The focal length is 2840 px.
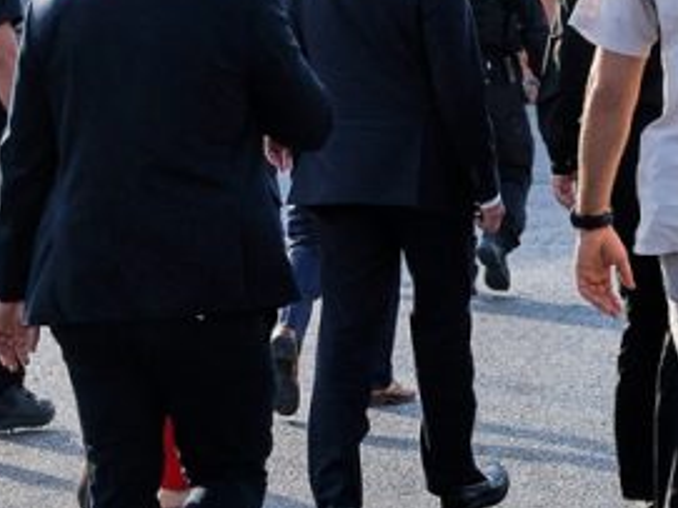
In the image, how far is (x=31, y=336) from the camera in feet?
18.7

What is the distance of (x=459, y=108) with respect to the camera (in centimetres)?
749

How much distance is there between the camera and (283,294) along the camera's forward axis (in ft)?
18.1

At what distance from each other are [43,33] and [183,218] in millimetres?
455

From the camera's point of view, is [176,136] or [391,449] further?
[391,449]

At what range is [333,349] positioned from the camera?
7.68 m

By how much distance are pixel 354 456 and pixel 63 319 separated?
2.28m

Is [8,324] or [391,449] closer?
[8,324]

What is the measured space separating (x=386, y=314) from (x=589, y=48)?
0.98 m

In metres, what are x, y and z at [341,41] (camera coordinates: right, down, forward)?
(0.01, -0.58, 7.68)

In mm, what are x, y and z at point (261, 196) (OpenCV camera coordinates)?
(-151, -112, 5550)

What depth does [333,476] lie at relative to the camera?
755 cm

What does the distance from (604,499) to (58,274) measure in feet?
10.1

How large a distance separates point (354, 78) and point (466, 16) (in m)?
0.36

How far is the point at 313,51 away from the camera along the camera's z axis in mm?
7754

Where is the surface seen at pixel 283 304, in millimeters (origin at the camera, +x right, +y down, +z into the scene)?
(-107, 97, 5547)

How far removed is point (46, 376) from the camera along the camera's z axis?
34.9ft

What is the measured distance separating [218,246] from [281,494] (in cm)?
303

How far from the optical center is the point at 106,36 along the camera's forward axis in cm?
540

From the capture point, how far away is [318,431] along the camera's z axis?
7626 mm
